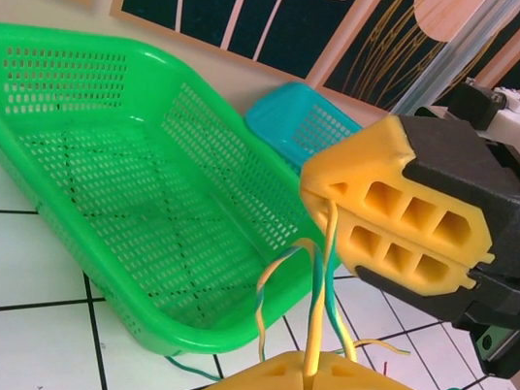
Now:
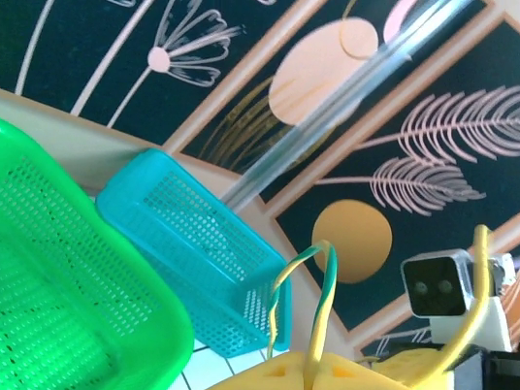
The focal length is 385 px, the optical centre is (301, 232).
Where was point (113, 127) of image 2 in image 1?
[258, 60]
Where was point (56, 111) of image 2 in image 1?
[208, 45]
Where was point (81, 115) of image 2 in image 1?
[229, 49]
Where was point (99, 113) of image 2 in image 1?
[244, 46]
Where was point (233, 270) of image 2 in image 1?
hidden
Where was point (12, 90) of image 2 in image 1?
[172, 28]
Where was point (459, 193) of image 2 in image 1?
out of view
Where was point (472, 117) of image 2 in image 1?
out of view
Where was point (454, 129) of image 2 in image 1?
out of view
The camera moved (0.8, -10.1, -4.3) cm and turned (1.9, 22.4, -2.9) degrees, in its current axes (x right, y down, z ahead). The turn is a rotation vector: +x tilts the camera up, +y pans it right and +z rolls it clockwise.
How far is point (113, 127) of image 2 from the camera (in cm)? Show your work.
In image 1: (258, 60)
Lens distortion: small
With the camera's turn undone = (258, 60) rotated by (-1.9, -22.4, 2.9) degrees = (102, 48)
Disparity in y = 48 − 127 = -79 px
Pixels from centre = 48 − 232 = -184 px
Depth = (focal length × move down − pixels from centre × move ahead) / disparity = (385 × (-10.1) − (-184) × (-4.3)) / (-79) = (-3888.5 − 791.2) / (-79) = -4679.7 / (-79) = 59.2 cm
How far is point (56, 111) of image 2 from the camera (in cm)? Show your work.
In image 1: (208, 45)
Lens distortion: small
With the camera's turn undone = (208, 45) rotated by (-1.9, -22.4, 2.9) degrees = (37, 17)
Disparity in y = 17 − 111 = -94 px
Pixels from centre = 17 − 232 = -215 px
Depth = (focal length × move down − pixels from centre × move ahead) / disparity = (385 × (-10.1) − (-215) × (-4.3)) / (-94) = (-3888.5 − 924.5) / (-94) = -4813 / (-94) = 51.2 cm
